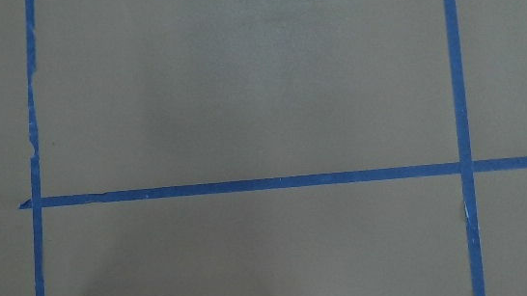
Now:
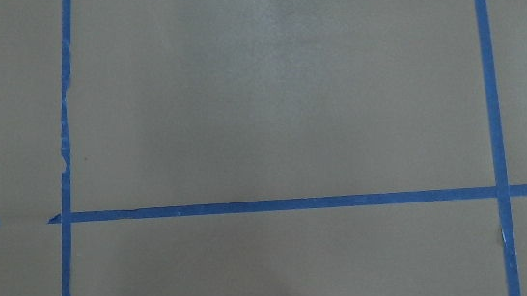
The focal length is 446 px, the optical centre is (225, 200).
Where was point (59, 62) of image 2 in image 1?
[24, 46]
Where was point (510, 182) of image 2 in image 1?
[473, 158]
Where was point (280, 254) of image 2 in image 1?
[247, 234]
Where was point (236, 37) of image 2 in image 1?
[201, 16]
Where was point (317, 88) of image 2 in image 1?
[282, 67]
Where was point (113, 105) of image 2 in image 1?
[79, 89]
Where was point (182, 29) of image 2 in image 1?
[147, 9]
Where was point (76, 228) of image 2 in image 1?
[47, 212]
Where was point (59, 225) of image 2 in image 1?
[30, 210]
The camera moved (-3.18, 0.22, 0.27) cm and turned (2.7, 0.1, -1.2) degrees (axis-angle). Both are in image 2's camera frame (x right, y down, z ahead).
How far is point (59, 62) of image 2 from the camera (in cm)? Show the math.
In image 1: (24, 46)
Lens distortion: small
Corrected for the turn = (24, 46) rotated by (-2.7, -0.1, 1.2) degrees = (29, 65)
Disparity in x = 29 - 59 = -30 px
Pixels from centre = 29 - 225 = -196 px
Depth = (focal length * move right - pixels from centre * move ahead) / disparity = (446 * (-3.18) - (-196) * 0.27) / (-30) = (-1418.28 - (-52.92)) / (-30) = -1365.36 / (-30) = 45.5 cm
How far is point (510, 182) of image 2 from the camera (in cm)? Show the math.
In image 1: (473, 158)
Lens distortion: small
Corrected for the turn = (473, 158) rotated by (-2.7, -0.1, 1.2) degrees = (472, 184)
Disparity in x = 472 - 510 = -38 px
Pixels from centre = 472 - 225 = 247 px
Depth = (focal length * move right - pixels from centre * move ahead) / disparity = (446 * (-3.18) - 247 * 0.27) / (-38) = (-1418.28 - 66.69) / (-38) = -1484.97 / (-38) = 39.1 cm
